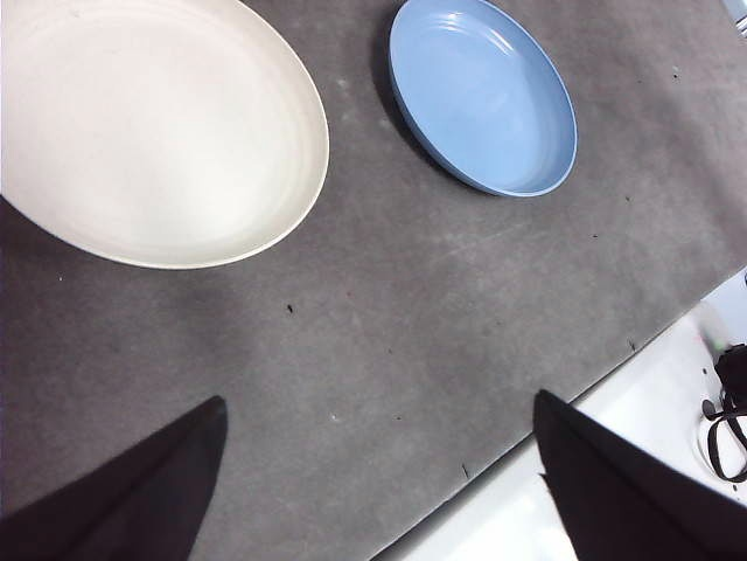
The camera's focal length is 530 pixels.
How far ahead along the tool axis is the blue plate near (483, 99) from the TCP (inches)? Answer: Roughly 15.9in.
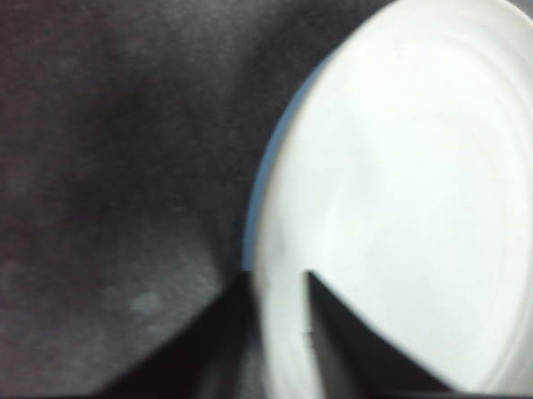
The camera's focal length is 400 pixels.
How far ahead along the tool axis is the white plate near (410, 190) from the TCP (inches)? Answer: Roughly 2.1in.
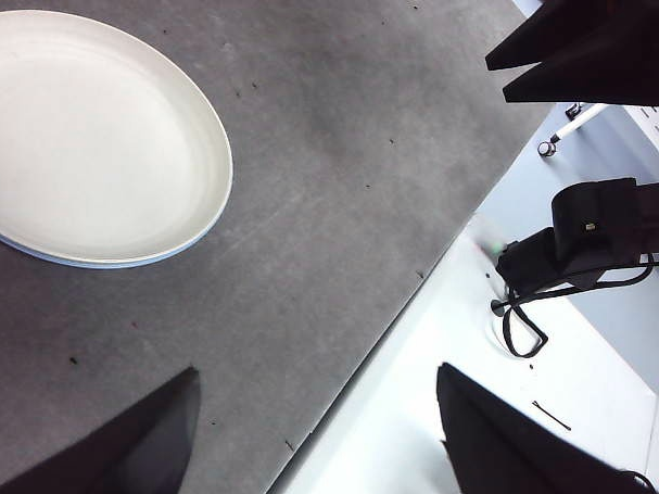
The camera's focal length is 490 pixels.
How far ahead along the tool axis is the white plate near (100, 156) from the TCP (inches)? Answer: Roughly 10.4in.
